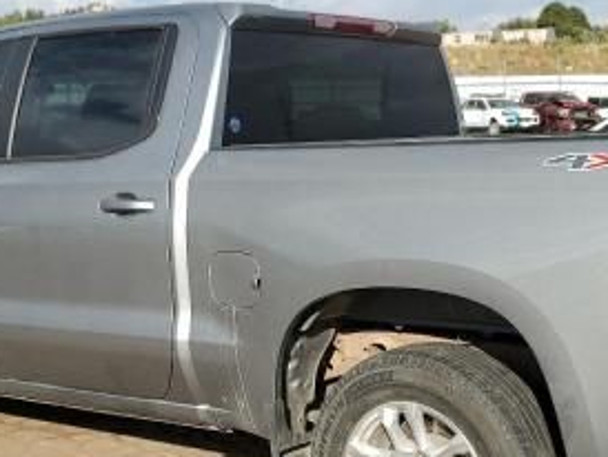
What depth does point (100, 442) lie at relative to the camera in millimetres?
5682

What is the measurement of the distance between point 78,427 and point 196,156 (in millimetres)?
2220

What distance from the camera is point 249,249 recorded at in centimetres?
402

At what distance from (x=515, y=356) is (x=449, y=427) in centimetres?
34

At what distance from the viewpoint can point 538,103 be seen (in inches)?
1701

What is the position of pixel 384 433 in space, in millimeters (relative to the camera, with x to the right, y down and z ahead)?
(266, 675, 3922)

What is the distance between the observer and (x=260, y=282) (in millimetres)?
3994

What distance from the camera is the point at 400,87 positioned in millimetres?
5229

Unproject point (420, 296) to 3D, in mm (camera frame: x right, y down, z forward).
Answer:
(371, 216, 3820)

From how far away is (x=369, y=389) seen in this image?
3.86 meters

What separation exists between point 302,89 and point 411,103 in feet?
2.47

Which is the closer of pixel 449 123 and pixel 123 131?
pixel 123 131

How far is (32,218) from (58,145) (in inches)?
12.3

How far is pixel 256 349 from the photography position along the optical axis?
406 cm

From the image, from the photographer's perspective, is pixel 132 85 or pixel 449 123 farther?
pixel 449 123

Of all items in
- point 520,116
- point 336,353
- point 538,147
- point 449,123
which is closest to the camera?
point 538,147

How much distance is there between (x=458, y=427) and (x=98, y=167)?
171cm

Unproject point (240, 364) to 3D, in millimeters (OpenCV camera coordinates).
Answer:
(-218, 470, 4117)

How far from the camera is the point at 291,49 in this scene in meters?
4.67

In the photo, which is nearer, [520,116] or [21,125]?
[21,125]

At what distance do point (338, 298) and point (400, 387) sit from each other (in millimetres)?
358

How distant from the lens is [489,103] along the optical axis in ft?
132

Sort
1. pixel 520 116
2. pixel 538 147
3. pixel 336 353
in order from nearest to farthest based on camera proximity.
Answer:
pixel 538 147 → pixel 336 353 → pixel 520 116
